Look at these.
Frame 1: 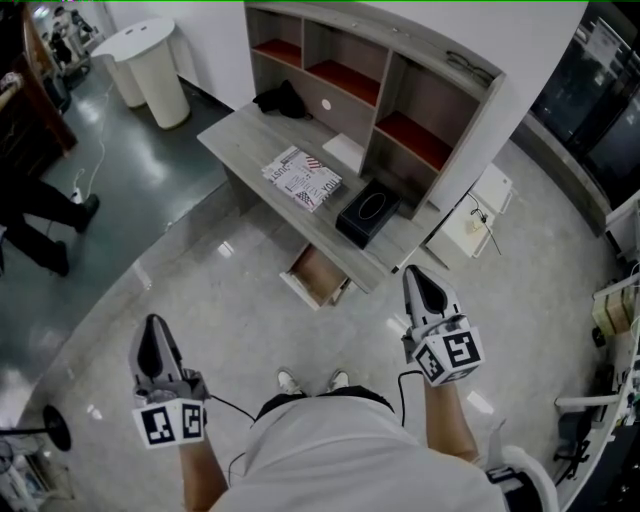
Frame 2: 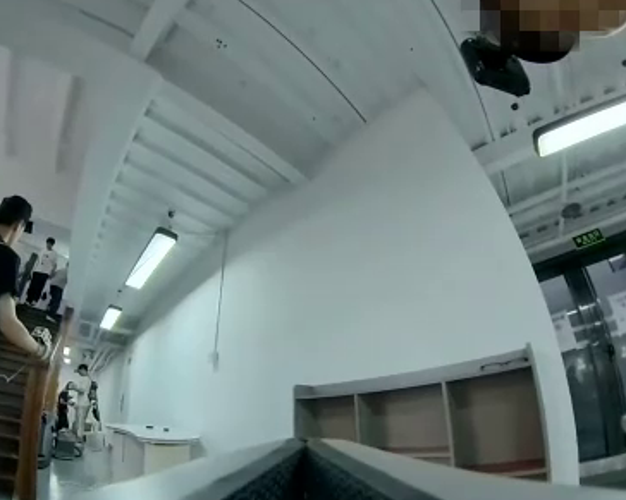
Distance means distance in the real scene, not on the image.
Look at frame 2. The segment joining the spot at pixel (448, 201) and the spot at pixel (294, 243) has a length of 97.2cm.
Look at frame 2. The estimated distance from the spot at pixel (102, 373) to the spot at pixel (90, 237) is 358.9cm.
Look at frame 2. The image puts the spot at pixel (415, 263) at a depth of 106.4cm.
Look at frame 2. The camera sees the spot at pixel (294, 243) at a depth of 173.2cm.
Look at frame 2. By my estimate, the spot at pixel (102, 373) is 390.3cm from the camera.
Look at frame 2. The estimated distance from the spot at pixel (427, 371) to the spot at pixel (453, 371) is 10.3cm.
